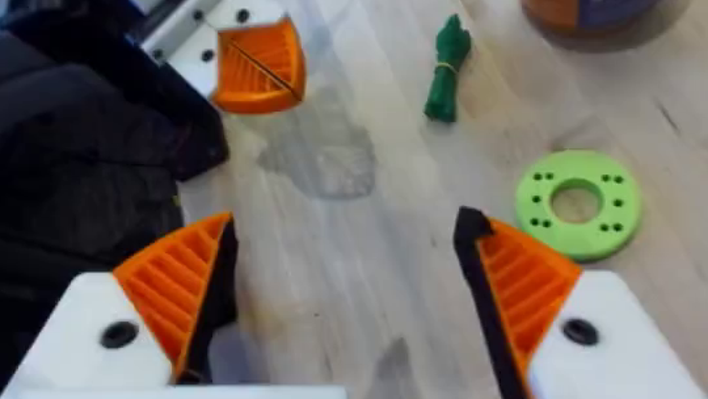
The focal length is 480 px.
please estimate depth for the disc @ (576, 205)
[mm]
Around 389 mm.
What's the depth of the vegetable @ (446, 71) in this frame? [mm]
Around 447 mm.
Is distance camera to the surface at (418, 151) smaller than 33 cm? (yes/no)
No.
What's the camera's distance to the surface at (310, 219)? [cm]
Around 46.7 cm.
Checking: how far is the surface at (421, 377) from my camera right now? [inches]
Around 15.2 in.
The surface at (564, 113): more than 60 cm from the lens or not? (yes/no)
No.
